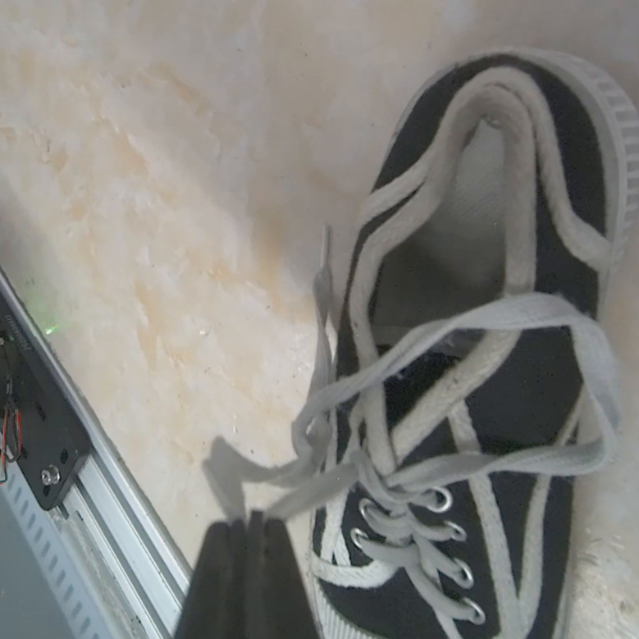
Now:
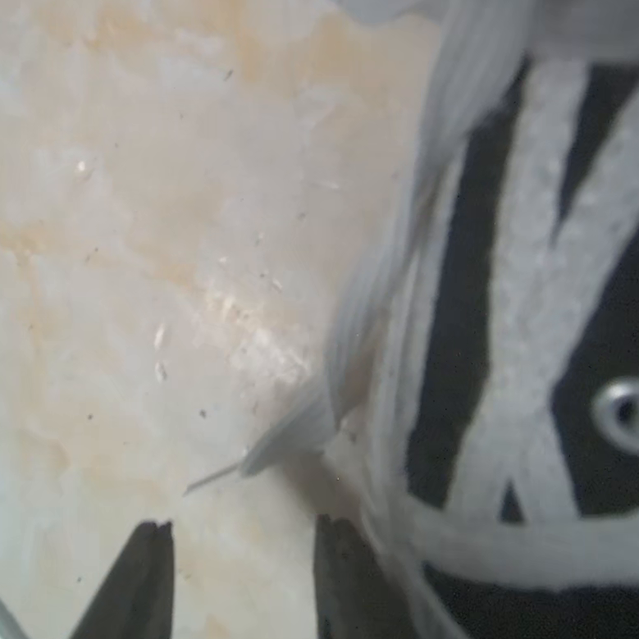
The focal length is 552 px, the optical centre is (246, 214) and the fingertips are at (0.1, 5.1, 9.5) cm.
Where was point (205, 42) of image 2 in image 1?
[258, 290]
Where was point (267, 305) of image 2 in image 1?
[279, 409]
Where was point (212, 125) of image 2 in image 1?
[259, 326]
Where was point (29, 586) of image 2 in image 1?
[174, 514]
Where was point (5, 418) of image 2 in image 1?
[165, 435]
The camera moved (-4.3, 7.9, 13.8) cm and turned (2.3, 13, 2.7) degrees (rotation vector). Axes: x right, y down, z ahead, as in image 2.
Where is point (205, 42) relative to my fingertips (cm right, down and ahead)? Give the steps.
Same point in image 1: (258, 290)
Lens distortion: small, but non-square pixels can throw off triangulation
Depth ≈ 11.6 cm
Right of the camera ≈ -0.9 cm
Down from the camera ≈ -3.4 cm
From the fingertips = (right, down, depth) - fingertips = (-0.9, -3.4, 11.6) - (0.1, 5.1, 9.5) = (-1.0, -8.5, 2.1) cm
Is that point where the fingertips would close? no
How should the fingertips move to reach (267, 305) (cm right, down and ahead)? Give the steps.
Same point in image 1: (279, 409)
Lens distortion: small, but non-square pixels can throw off triangulation
Depth ≈ 11.4 cm
Right of the camera = (x - centre x) * depth / focal length = (267 - 246) * 11.4 / 552 = 0.4 cm
Down from the camera = (y - centre y) * depth / focal length = (305 - 214) * 11.4 / 552 = 1.9 cm
From the fingertips = (right, down, depth) - fingertips = (0.4, 1.9, 11.4) - (0.1, 5.1, 9.5) = (0.3, -3.2, 1.9) cm
Is that point where the fingertips would close? no
